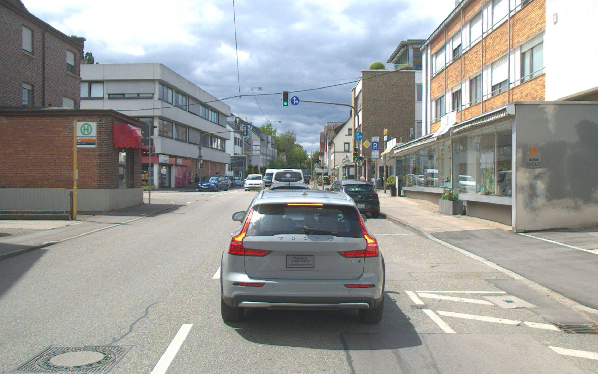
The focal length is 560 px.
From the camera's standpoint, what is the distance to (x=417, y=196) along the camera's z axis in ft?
99.8

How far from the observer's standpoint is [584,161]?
1513 centimetres

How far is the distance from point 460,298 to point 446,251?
5073 mm

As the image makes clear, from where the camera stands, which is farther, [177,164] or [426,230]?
[177,164]

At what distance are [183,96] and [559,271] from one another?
6101 centimetres

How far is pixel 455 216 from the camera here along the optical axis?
19.8 metres

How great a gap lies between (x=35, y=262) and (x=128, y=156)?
17055 mm

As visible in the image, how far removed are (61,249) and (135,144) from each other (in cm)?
1252

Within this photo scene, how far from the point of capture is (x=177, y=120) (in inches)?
2454

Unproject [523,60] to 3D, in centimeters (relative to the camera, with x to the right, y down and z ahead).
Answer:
(884, -476, 2174)

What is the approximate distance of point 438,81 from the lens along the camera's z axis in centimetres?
3468

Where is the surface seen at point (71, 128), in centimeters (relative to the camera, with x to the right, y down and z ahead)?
(-983, -242, 2416)

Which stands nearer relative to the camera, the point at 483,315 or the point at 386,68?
the point at 483,315

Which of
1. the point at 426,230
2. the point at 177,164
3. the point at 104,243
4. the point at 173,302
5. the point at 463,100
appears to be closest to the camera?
the point at 173,302

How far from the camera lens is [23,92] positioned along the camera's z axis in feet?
98.7

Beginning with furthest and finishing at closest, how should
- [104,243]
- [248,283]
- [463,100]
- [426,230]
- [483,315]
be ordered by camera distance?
[463,100], [426,230], [104,243], [483,315], [248,283]

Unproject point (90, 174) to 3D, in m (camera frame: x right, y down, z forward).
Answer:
(-9.00, -0.51, 24.17)

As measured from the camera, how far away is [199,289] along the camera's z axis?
8337mm

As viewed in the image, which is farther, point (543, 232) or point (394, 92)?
point (394, 92)

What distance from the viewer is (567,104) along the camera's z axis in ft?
49.5

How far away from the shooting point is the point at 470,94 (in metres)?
28.4

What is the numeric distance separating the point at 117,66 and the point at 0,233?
44821mm

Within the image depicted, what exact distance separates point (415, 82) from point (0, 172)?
38.6m
